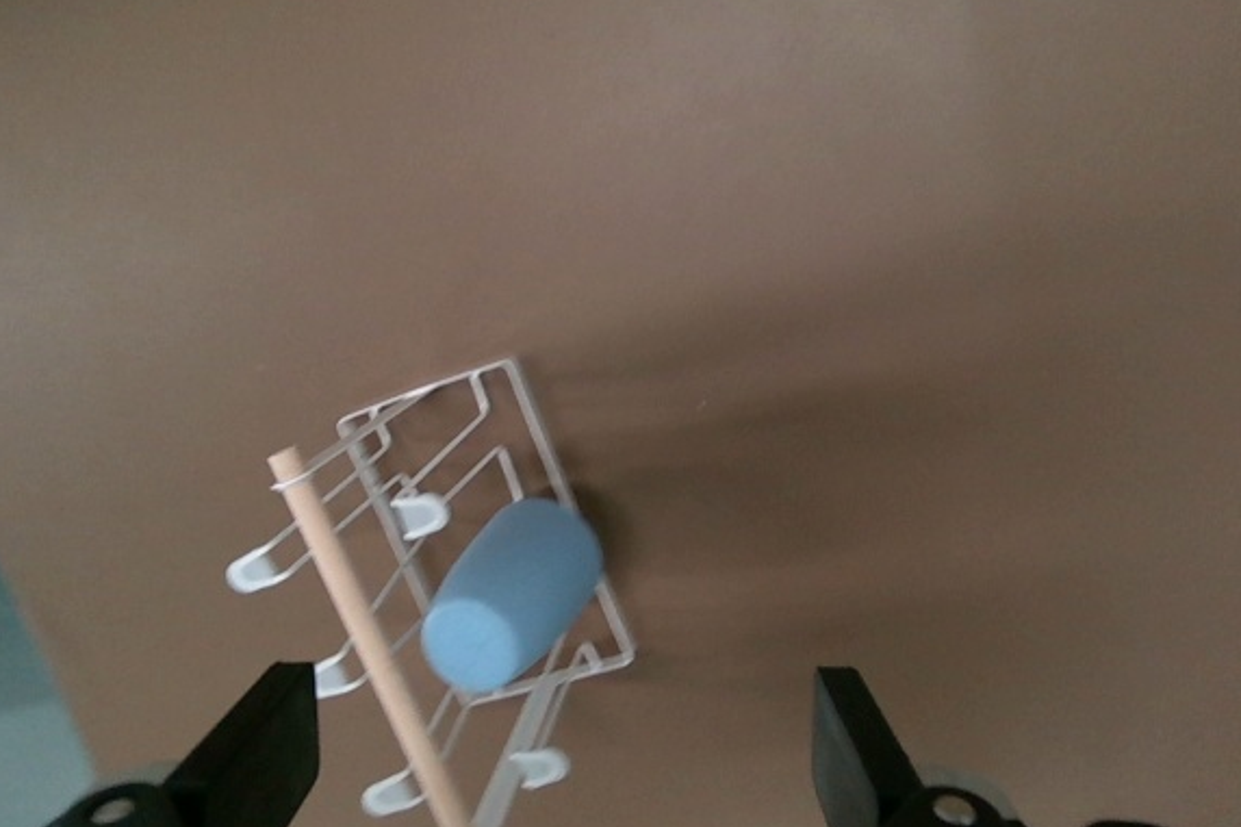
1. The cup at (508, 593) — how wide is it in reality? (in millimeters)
Around 69 millimeters
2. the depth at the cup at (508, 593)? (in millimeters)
Around 429 millimeters
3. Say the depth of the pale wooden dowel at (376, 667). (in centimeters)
Around 41.0 centimeters
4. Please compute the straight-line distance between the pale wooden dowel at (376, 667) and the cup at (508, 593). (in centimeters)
Around 7.2 centimeters
